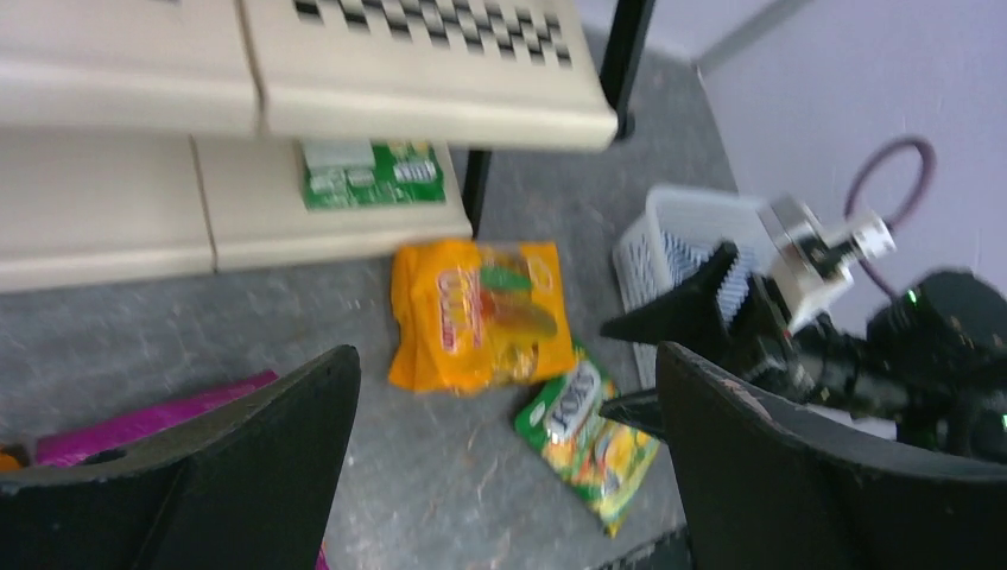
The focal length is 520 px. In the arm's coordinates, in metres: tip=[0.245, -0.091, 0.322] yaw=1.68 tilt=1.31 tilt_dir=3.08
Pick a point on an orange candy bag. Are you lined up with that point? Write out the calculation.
Orange candy bag: pixel (476, 293)
Where the gripper would land if it went straight down: (293, 440)
Error right in the image ≈ 0.123 m
Error up in the image ≈ 0.124 m
Image right, in the arm's axes = (cos(yaw), sin(yaw)) = (cos(1.68), sin(1.68)) = (-0.109, 0.994)
Image up, in the arm's axes = (-sin(yaw), cos(yaw)) = (-0.994, -0.109)
Move = error right × image right + error up × image up = 0.123 × (-0.109, 0.994) + 0.124 × (-0.994, -0.109) = (-0.137, 0.109) m
Goal = tip + move = (0.245, -0.091) + (-0.137, 0.109) = (0.108, 0.018) m
Length of the move = √((-0.137)² + 0.109²) = 0.175 m
Lined up (within 0.02 m)? 0.175 ≥ 0.02, so no
